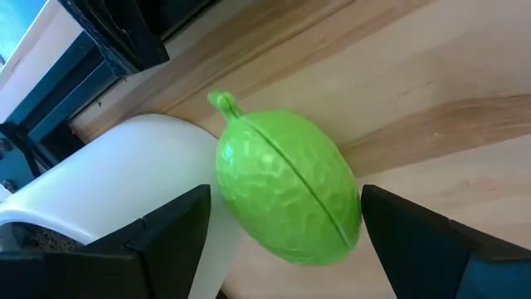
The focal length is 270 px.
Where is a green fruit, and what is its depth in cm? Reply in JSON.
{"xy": [287, 199], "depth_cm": 8.9}
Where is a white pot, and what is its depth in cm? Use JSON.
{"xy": [124, 191], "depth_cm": 9.9}
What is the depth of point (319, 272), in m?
0.169
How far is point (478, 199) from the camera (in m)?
0.112
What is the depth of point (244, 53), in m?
0.108
